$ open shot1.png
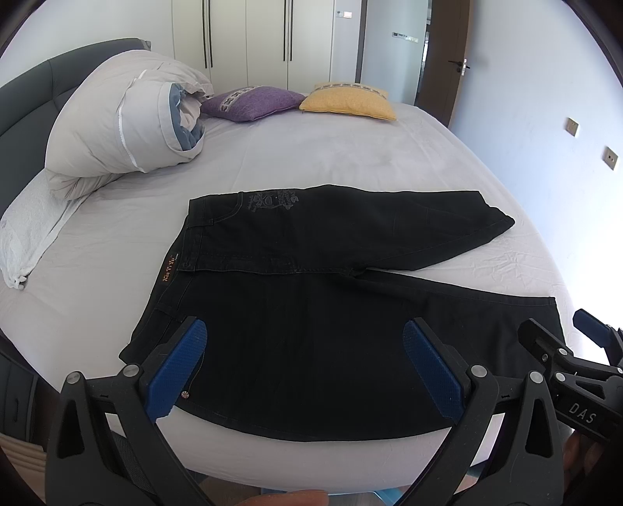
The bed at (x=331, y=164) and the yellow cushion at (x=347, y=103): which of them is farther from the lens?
the yellow cushion
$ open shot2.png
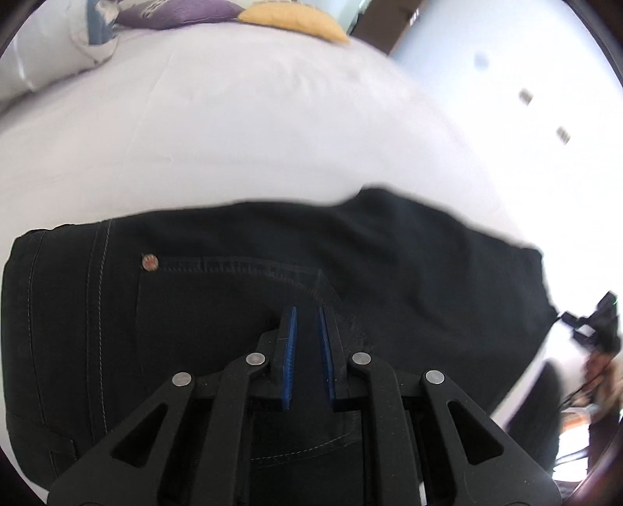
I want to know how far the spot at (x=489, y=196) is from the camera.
42.1 cm
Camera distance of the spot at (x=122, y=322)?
11.6 cm
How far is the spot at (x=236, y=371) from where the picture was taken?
6.9 cm
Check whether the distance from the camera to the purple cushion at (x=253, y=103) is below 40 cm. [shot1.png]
nope
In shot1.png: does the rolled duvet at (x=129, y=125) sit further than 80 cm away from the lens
nope
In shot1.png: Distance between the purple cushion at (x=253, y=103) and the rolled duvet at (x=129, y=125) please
54.2 cm
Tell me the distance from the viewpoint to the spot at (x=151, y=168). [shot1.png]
54.8 cm
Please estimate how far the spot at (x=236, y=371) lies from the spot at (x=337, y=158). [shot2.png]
28.0 cm
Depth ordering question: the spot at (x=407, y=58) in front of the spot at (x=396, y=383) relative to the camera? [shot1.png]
nope
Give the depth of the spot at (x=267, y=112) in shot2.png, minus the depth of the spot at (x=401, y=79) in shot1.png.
-229.2 cm
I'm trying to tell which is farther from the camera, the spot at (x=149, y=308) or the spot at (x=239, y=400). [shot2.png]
the spot at (x=149, y=308)
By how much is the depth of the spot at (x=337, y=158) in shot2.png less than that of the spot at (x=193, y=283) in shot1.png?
5.4 cm
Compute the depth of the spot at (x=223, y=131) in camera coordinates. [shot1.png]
78.1 cm
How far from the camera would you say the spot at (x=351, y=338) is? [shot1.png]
29.6 cm
